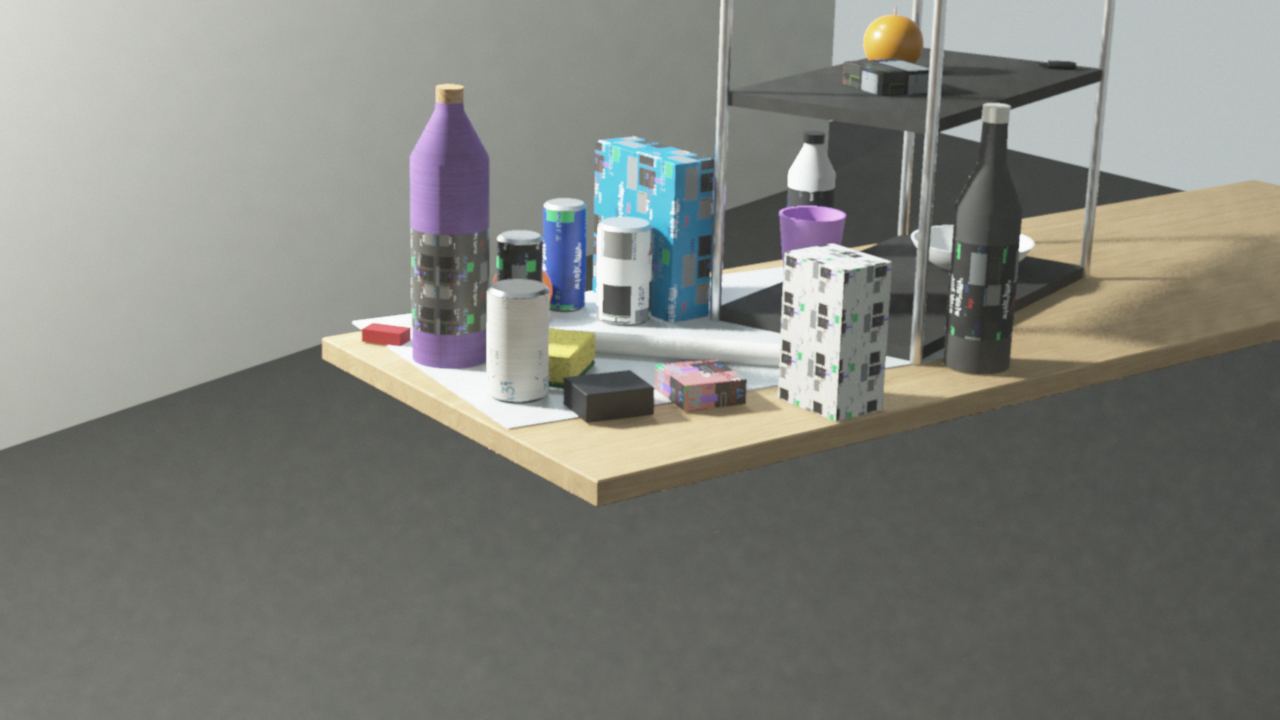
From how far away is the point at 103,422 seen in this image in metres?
4.674

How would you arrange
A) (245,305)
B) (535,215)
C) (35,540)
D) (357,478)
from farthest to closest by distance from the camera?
(535,215) > (245,305) > (357,478) > (35,540)

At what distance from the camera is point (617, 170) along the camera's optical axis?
247.5 centimetres

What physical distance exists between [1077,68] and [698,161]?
22.12 inches

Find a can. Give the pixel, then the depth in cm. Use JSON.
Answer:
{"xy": [565, 253], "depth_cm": 244.5}

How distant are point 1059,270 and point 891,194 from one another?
460.1 centimetres

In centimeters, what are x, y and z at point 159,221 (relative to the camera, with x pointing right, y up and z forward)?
(-114.3, 32.9, 474.9)

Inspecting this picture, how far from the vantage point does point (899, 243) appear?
278.7cm

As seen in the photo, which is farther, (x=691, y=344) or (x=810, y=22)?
(x=810, y=22)

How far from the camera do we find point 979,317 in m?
2.253

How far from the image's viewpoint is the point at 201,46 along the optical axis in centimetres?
475.5

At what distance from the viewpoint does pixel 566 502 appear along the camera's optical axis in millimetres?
4261

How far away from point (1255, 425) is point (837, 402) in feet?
9.991

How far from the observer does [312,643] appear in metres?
3.576

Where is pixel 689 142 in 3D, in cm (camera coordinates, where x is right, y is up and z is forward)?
(16.5, 72.4, 664.5)

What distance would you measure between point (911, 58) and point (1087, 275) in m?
0.408

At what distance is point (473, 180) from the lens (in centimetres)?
218.7
